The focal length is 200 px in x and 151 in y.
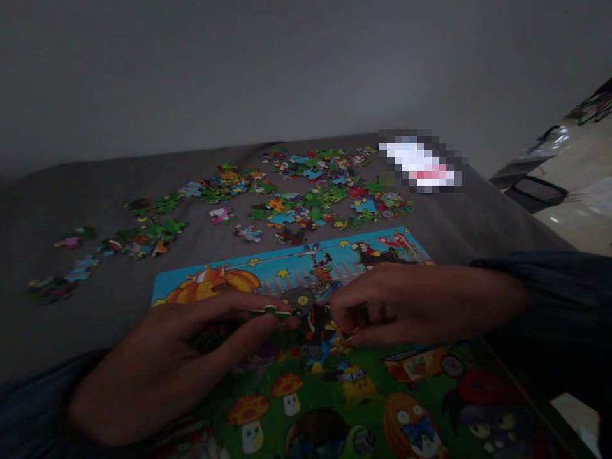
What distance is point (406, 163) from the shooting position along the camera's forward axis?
0.347 m

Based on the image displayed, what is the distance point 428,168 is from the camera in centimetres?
32.7

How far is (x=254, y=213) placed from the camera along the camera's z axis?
284 mm

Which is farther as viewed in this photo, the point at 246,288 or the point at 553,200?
the point at 553,200

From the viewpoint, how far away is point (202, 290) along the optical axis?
21.7 cm

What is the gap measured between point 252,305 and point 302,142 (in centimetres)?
37.6

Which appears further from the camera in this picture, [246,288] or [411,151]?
[411,151]

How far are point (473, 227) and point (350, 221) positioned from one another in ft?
0.553

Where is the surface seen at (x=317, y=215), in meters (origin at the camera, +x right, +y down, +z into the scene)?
(0.017, -0.026, 0.279)

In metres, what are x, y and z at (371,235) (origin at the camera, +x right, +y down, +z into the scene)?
(0.085, 0.010, 0.258)

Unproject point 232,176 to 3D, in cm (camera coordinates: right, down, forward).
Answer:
(-11.1, -10.8, 32.4)

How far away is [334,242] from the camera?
251 millimetres

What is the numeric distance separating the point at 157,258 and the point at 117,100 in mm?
477

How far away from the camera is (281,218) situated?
0.905 ft

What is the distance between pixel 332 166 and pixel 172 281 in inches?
12.02

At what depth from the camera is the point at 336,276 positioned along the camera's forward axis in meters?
0.221

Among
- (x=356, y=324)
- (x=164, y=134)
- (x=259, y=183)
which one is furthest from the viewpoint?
(x=164, y=134)

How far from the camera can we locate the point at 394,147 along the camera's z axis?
360mm

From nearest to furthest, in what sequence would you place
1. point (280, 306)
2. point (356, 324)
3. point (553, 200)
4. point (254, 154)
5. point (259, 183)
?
point (280, 306)
point (356, 324)
point (259, 183)
point (254, 154)
point (553, 200)

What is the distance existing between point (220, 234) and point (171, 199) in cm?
9.9

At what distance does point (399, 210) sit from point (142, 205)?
1.146ft

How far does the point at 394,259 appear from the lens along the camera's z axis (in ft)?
0.769

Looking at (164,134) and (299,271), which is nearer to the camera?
(299,271)
